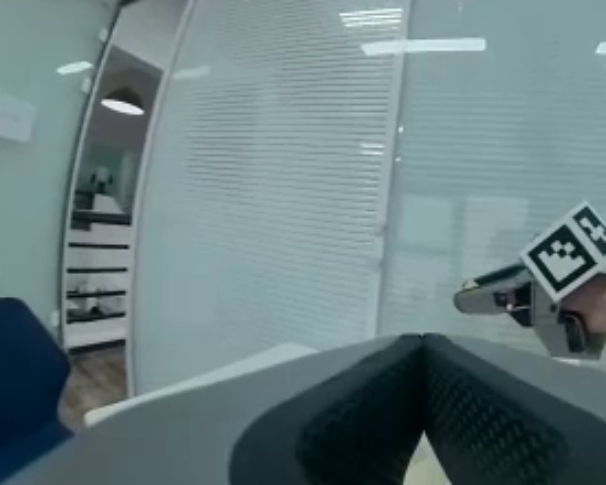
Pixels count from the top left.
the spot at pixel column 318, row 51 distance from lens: 104 cm
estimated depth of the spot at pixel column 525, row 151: 68 cm
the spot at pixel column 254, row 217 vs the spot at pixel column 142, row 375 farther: the spot at pixel column 142, row 375
